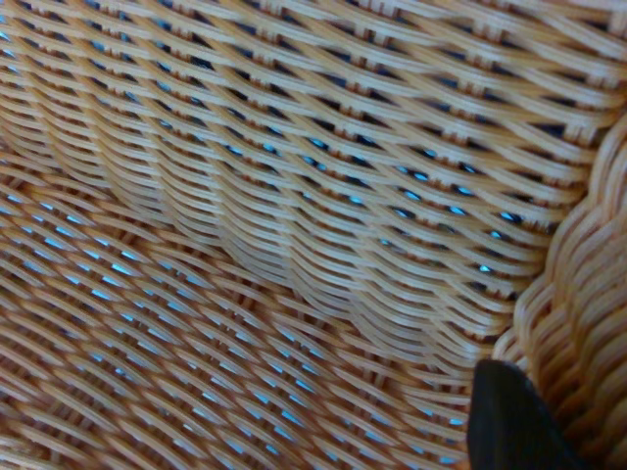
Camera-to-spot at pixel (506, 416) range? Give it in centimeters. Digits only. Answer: 10.0
